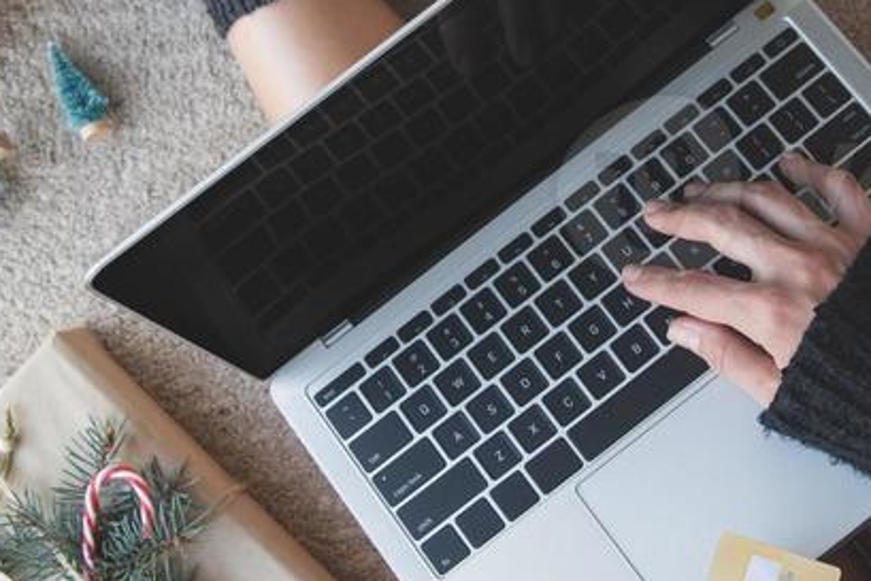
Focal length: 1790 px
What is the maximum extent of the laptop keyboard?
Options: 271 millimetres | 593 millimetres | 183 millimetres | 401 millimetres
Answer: 271 millimetres
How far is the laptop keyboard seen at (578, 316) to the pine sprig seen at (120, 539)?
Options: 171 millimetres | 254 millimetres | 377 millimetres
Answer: 254 millimetres
